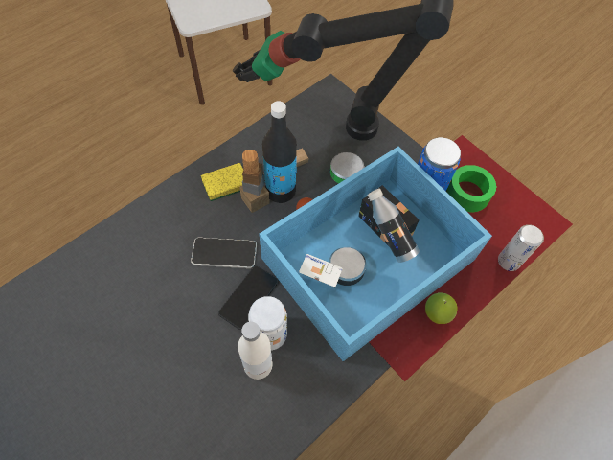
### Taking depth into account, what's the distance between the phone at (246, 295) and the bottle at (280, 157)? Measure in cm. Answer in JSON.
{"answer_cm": 31.4}

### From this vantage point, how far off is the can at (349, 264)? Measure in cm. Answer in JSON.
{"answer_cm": 113.9}

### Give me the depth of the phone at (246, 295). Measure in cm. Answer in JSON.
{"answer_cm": 113.0}

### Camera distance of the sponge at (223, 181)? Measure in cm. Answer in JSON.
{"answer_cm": 125.6}

